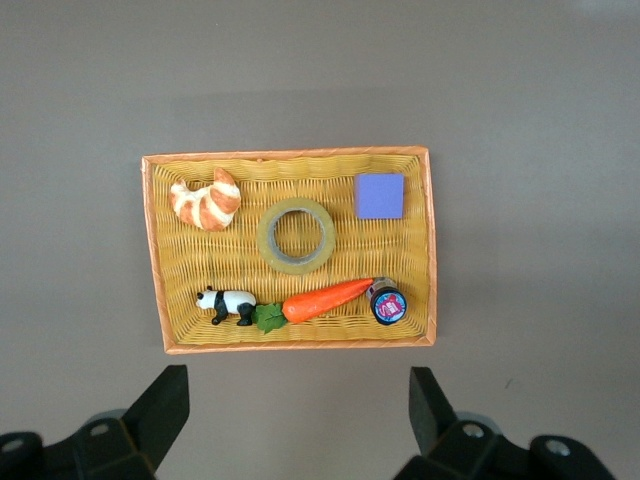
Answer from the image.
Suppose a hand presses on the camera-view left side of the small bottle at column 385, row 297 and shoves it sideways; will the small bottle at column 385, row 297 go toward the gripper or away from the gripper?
away from the gripper
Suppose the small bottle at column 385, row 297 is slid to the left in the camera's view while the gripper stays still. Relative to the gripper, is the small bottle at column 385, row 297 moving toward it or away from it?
toward it
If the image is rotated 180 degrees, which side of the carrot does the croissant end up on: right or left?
right
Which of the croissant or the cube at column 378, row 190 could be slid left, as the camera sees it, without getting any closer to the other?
the croissant
